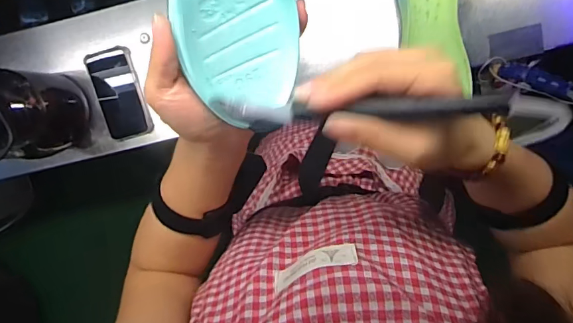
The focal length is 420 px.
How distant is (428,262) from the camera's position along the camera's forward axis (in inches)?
12.35

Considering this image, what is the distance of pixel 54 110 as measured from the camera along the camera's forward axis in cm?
69.1

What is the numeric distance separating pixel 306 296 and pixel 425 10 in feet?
1.78

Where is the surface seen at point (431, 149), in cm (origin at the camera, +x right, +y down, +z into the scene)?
(8.6, -0.7, 24.8)

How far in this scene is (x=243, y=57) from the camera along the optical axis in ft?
0.94

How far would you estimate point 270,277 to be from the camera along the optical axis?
320 millimetres

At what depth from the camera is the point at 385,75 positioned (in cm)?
23.3

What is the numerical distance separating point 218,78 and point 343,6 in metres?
0.50

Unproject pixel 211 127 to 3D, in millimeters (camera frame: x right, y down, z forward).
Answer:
(-52, -24, 296)

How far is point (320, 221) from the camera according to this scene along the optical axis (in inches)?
14.65

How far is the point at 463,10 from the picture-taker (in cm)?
68.1

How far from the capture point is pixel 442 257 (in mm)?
330

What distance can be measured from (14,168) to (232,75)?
684 mm

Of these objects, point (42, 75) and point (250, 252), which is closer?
point (250, 252)

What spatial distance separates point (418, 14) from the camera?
0.66 meters

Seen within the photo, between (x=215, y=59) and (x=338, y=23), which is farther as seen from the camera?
(x=338, y=23)

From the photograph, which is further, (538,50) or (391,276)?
(538,50)

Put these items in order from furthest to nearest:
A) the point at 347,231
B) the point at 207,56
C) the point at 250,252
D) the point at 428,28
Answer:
the point at 428,28 > the point at 250,252 > the point at 347,231 > the point at 207,56

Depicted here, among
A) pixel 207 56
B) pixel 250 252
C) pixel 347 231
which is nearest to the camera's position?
pixel 207 56

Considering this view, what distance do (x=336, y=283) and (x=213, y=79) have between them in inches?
6.26

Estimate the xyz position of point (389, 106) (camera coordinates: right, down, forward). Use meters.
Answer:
(0.059, -0.031, 0.239)

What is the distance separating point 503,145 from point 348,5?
19.73 inches

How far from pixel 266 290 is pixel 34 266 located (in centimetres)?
160.4
